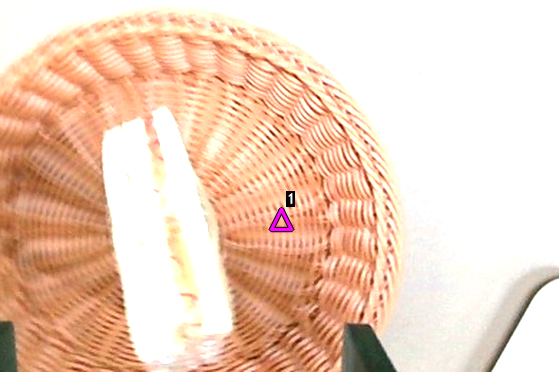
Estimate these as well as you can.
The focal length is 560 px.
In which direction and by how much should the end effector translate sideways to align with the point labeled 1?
For the fingers to line up with the point labeled 1, the hand should shift 53 mm to the right.
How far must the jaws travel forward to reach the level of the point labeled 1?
Looking down the gripper's axis, the fingertips are behind the point labeled 1 by 217 mm.
